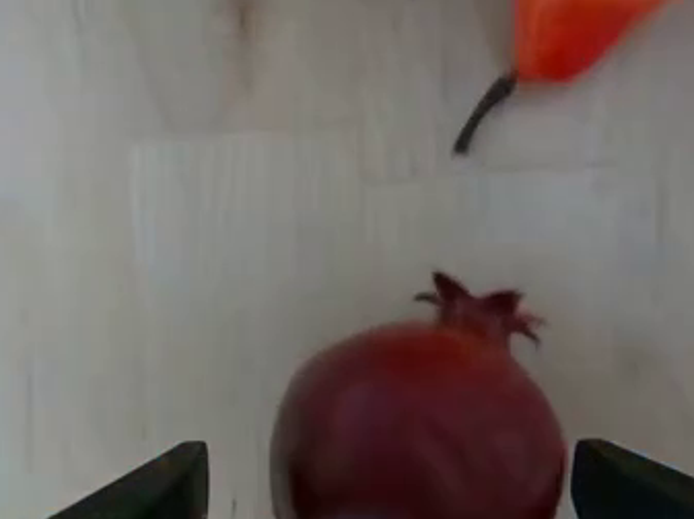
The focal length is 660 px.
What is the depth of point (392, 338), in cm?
9.7
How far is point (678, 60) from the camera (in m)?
0.11
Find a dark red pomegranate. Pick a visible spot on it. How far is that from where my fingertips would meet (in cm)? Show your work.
Where the fingertips would meet: pixel (387, 465), depth ≈ 10.9 cm
Dark red pomegranate: pixel (419, 452), depth ≈ 8.8 cm
Ahead = object depth - fingertip depth = 8.8 - 10.9 = -2.1 cm
Right of the fingertips ≈ 0.2 cm
Down from the fingertips ≈ -0.5 cm
Distance = √(ahead² + right² + down²) = √((-2.1)² + 0.2² + (-0.5)²) = 2.2 cm
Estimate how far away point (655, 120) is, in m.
0.11
